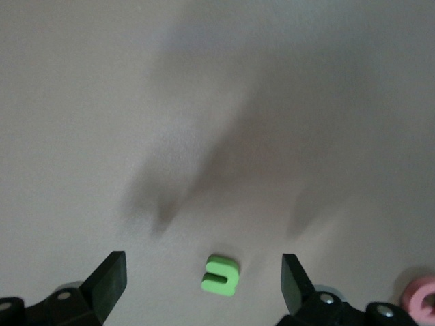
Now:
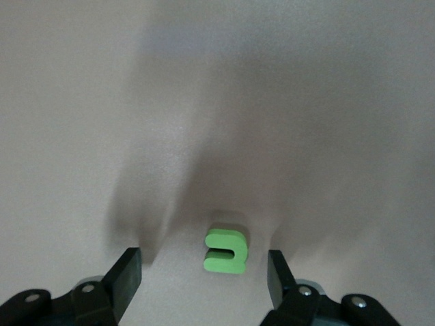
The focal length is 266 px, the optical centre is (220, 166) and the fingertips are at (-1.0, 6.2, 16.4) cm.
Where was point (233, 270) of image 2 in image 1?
[224, 292]
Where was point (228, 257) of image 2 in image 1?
[222, 282]
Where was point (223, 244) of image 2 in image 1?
[219, 270]
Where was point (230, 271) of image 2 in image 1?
[222, 293]
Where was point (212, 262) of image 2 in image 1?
[208, 284]
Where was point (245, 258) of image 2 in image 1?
[236, 284]
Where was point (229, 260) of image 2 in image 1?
[222, 284]
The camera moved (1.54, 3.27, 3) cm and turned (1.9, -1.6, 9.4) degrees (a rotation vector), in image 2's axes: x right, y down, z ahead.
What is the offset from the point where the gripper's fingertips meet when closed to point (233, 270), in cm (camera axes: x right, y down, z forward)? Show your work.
Same point in image 1: (224, 292)
Lens distortion: small
With the camera's turn undone = (224, 292) rotated by (-1.9, 1.6, -9.4) degrees = (253, 300)
Shift in y = 300 - 270 = 30 px
Pixels from centre = 300 - 166 = 134 px
Depth = (focal length * move down - pixels from centre * move ahead) / shift = (266 * 3.27 - 134 * 3) / 30 = (869.82 - 402) / 30 = 467.82 / 30 = 15.6 cm
Right of the camera = (x - centre x) * depth / focal length = (233 - 220) * 15.6 / 266 = 0.8 cm
Down from the camera = (y - centre y) * depth / focal length = (270 - 166) * 15.6 / 266 = 6.1 cm
Offset = (right, down, depth) - fingertips = (0.8, 6.1, 15.6) - (-1.0, 6.2, 16.4) = (1.8, -0.1, -0.8) cm
Would closing now pinch that exact spot? yes
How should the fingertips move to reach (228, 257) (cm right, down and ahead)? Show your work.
Same point in image 1: (222, 282)
Lens distortion: small
With the camera's turn undone = (222, 282) rotated by (-1.9, 1.6, -9.4) degrees = (249, 290)
Shift in y = 290 - 257 = 33 px
Pixels from centre = 290 - 166 = 124 px
Depth = (focal length * move down - pixels from centre * move ahead) / shift = (266 * 3.27 - 124 * 3) / 33 = (869.82 - 372) / 33 = 497.82 / 33 = 15.1 cm
Right of the camera = (x - centre x) * depth / focal length = (228 - 220) * 15.1 / 266 = 0.5 cm
Down from the camera = (y - centre y) * depth / focal length = (257 - 166) * 15.1 / 266 = 5.2 cm
Offset = (right, down, depth) - fingertips = (0.5, 5.2, 15.1) - (-1.0, 6.2, 16.4) = (1.5, -1.0, -1.3) cm
Would closing now pinch that exact spot? maybe
